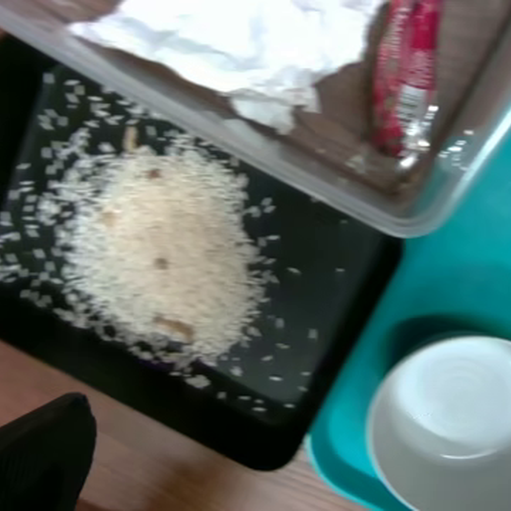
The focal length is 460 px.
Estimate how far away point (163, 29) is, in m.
0.239
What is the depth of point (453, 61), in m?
0.275
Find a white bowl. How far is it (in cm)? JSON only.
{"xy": [462, 396], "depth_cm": 30.8}
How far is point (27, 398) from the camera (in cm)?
34.8
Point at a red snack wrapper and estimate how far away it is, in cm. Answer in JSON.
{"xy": [408, 47], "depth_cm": 24.4}
